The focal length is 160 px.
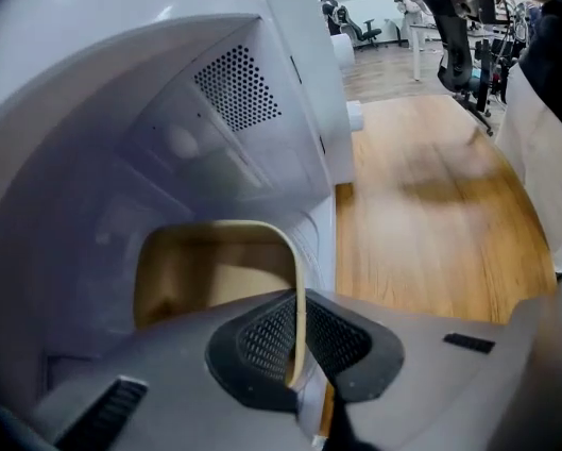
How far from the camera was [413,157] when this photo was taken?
0.648 ft

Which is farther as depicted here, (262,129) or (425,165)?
(425,165)

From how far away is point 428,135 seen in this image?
19.7 cm

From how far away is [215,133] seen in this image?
14.0 cm

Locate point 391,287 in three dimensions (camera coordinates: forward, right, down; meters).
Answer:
(0.154, 0.124, 0.074)

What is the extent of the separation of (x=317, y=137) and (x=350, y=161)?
0.075m

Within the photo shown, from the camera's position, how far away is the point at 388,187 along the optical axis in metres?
0.202

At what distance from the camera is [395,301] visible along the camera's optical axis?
14.5 cm

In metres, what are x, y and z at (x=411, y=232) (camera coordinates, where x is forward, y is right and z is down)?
(0.164, 0.163, 0.011)

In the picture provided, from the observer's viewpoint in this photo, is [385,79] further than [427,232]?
Yes

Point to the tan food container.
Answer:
[209,272]

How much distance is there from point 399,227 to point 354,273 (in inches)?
3.36

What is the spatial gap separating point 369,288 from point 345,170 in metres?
0.157

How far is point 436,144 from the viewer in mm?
184

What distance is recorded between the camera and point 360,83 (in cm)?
158.4

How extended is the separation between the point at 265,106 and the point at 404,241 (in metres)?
0.210

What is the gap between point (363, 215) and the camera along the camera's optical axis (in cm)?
20.4

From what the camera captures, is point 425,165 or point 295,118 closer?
point 295,118
